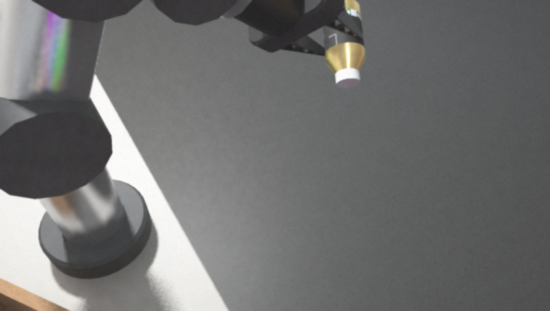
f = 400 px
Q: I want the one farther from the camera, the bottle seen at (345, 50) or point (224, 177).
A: point (224, 177)
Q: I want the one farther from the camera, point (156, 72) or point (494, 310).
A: point (156, 72)
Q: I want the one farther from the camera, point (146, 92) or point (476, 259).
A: point (146, 92)
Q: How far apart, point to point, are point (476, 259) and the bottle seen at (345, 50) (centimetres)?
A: 112cm
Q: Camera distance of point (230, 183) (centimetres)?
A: 148cm
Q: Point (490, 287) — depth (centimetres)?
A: 127cm
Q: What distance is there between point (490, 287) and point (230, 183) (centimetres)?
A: 92cm
